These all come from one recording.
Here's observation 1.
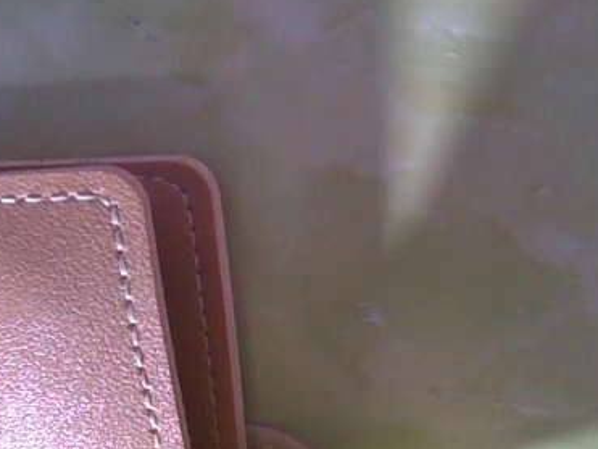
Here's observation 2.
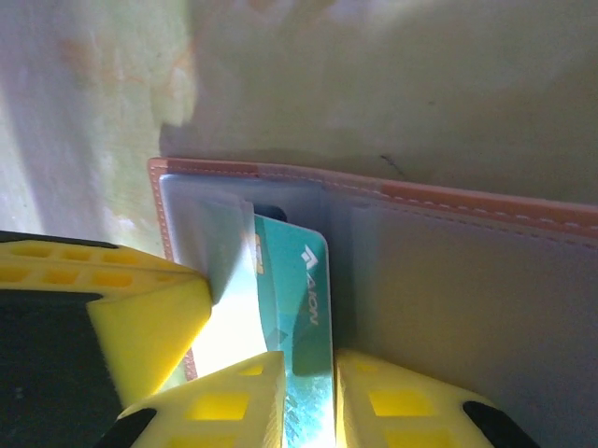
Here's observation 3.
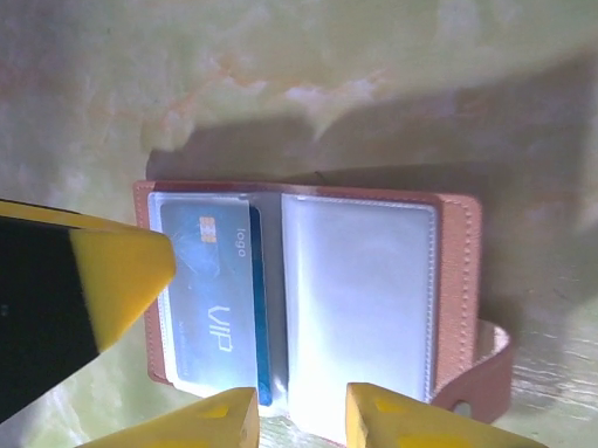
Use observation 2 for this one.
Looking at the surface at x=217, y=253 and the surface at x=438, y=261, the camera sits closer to the surface at x=438, y=261.
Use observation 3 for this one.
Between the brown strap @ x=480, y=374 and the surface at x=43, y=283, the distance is 0.116 meters.
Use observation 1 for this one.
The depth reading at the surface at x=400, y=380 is 0.087 meters.
